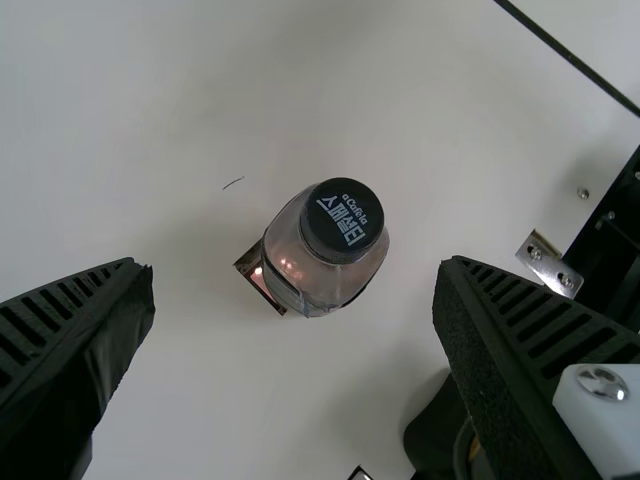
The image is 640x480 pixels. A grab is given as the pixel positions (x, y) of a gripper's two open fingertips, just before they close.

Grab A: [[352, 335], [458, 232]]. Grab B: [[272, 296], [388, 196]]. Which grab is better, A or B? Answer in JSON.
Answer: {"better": "B", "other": "misses"}

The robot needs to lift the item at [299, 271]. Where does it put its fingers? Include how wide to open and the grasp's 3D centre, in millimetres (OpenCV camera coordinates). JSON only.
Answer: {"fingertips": [[288, 314], [377, 182]], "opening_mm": 90, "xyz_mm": [9, 5, 210]}

